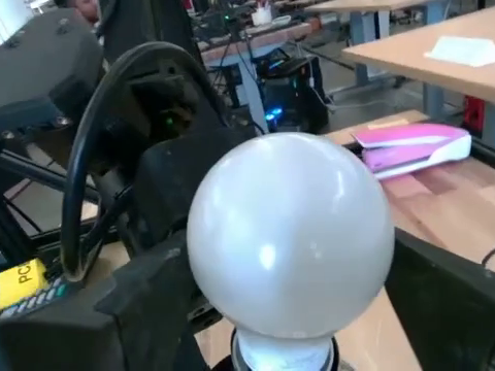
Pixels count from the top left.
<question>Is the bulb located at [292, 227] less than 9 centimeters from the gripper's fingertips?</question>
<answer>Yes</answer>
